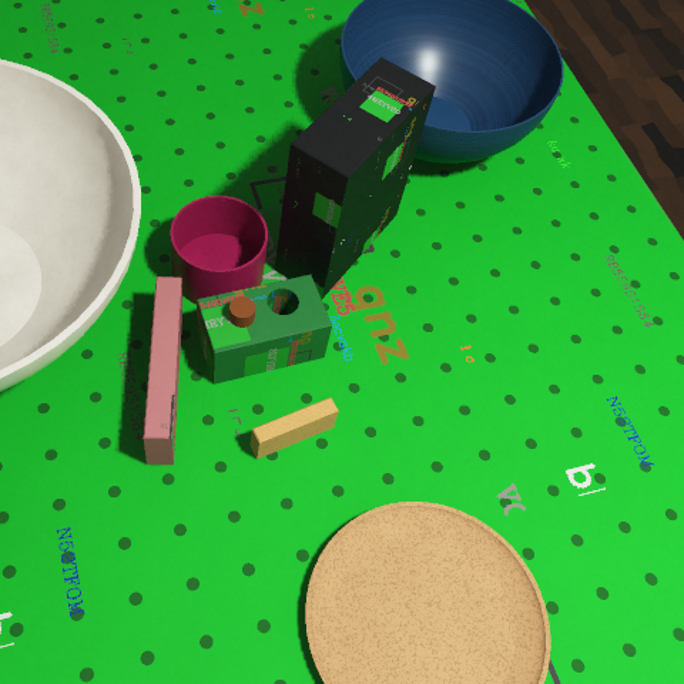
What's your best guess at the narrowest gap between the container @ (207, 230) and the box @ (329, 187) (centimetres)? Approx. 0.7 cm.
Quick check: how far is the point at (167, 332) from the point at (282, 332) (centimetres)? Approx. 6.9 cm.
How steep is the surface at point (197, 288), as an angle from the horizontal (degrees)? Approx. 89 degrees.
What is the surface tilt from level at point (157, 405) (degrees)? Approx. 0 degrees.
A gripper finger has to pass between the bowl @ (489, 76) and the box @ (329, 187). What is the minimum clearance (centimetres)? Approx. 1.4 cm.
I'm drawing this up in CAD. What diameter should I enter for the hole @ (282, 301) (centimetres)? Approx. 2.0 cm.
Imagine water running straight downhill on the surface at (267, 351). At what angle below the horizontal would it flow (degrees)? Approx. 90 degrees.
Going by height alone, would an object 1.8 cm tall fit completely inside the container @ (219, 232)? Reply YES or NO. YES.
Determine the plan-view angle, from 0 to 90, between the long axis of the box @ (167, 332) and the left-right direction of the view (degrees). Approx. 87 degrees.
